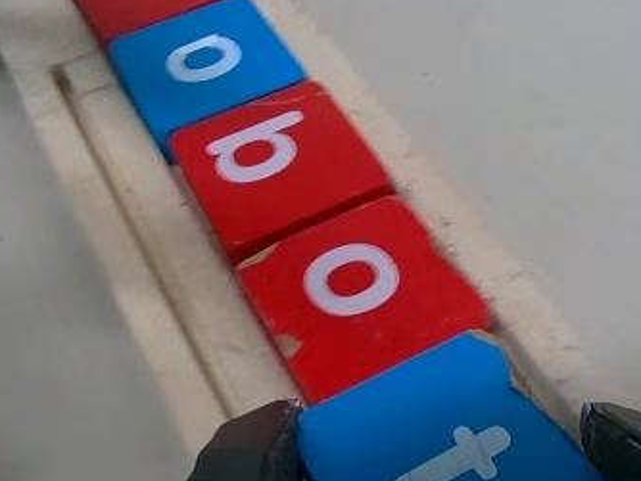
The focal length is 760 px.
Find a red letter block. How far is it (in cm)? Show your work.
Location: (352, 296)
Opposite edges: (269, 335), (442, 257)
Size in the image = sqrt((442 - 269)^2 + (335 - 257)^2) = 190 px
Real size ≈ 3.1 cm
Depth = focal length * real size / size in the image = 760 * 3.1 / 190 = 12.4 cm
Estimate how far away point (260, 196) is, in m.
0.132
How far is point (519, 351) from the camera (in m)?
0.122
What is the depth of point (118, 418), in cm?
12.1
